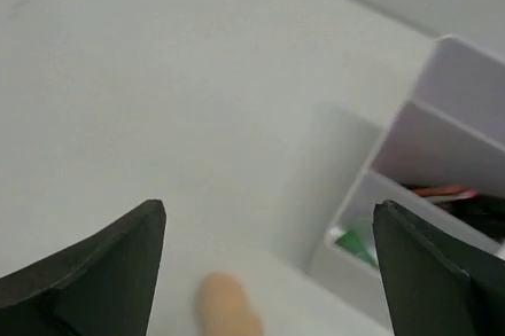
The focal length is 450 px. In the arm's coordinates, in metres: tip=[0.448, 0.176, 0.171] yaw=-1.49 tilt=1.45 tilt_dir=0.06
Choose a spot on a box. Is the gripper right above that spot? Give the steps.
Box: at (452, 153)
Where the gripper would land: (237, 322)
Offset right in the picture ≈ 0.135 m
Offset up in the picture ≈ 0.097 m
Picture right, in the arm's axes = (cos(yaw), sin(yaw)) = (cos(-1.49), sin(-1.49)) = (0.081, -0.997)
Picture up, in the arm's axes = (-sin(yaw), cos(yaw)) = (0.997, 0.081)
Move = offset right × picture right + offset up × picture up = 0.135 × (0.081, -0.997) + 0.097 × (0.997, 0.081) = (0.108, -0.127) m
Target = tip + move = (0.448, 0.176) + (0.108, -0.127) = (0.556, 0.049) m
Length of the move = √(0.108² + (-0.127)²) = 0.167 m
Lined up (within 0.02 m)? 0.167 ≥ 0.02, so no
